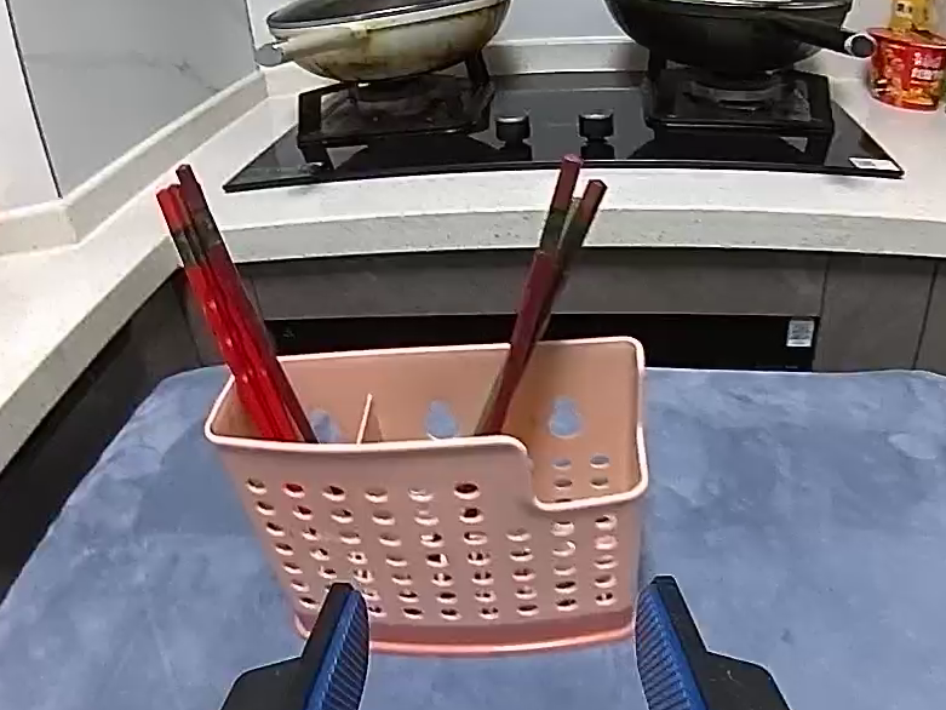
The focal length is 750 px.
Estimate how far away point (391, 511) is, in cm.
31.2
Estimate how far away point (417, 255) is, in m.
0.72
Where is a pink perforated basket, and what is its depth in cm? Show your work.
Pixel: (473, 542)
Edge pixels: (248, 511), (644, 491)
Apparent span = √((644 − 248)² + (511 − 491)²) = 397 px
True span ≈ 17.6 cm
Distance from the camera = focal length × true span ÷ apparent span = 750 × 17.6 ÷ 397 = 33.2 cm
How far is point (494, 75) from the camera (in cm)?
109.9
